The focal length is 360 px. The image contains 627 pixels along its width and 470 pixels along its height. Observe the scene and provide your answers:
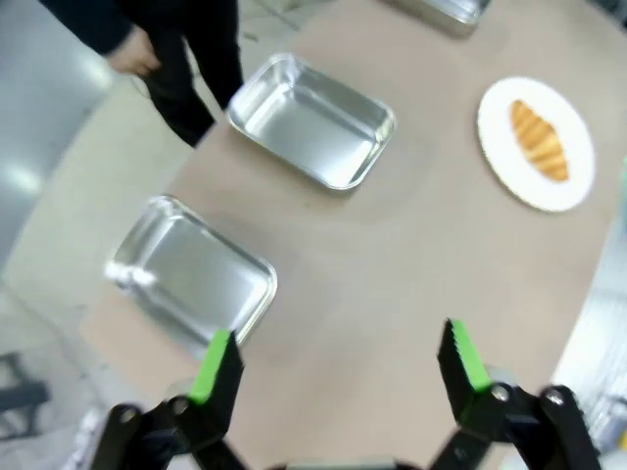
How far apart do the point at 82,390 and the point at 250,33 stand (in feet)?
5.89

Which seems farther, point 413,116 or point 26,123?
point 26,123

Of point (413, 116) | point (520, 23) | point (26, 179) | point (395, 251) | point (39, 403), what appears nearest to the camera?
point (395, 251)

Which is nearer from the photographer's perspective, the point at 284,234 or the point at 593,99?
the point at 284,234

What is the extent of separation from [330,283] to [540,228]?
0.32 meters

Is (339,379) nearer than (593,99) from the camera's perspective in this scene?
Yes

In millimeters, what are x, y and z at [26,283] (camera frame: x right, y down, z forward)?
(-1331, 201, 1260)

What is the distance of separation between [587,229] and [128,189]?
5.014 ft

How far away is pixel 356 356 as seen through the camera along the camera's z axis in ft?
1.34

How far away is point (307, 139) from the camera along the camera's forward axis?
45.4 centimetres

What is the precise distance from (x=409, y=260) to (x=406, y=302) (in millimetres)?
51

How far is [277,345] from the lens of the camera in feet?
1.34

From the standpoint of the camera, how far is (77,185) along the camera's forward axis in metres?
1.35

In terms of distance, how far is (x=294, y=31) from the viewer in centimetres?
150.2

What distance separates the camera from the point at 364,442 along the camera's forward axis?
15.22 inches

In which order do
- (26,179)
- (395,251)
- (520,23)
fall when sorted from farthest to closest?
(26,179), (520,23), (395,251)

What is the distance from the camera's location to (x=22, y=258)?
1280 mm

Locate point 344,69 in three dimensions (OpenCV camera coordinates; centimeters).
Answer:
(4.5, -25.1, 47.9)

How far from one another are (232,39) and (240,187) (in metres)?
0.71

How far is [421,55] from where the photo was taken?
48.8 cm

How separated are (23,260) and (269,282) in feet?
5.21

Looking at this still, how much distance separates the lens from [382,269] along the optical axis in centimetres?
42.7

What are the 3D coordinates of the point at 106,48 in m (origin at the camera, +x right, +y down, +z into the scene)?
(-0.371, -0.343, 0.493)
